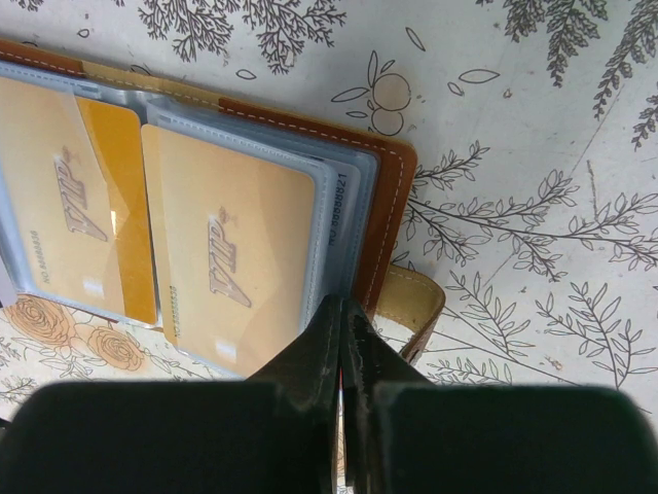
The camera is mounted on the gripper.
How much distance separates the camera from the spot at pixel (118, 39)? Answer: 129 mm from the camera.
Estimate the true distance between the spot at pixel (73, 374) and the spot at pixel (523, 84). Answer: They're about 239 mm apart.
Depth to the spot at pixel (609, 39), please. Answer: It's roughly 97 mm from the lens.
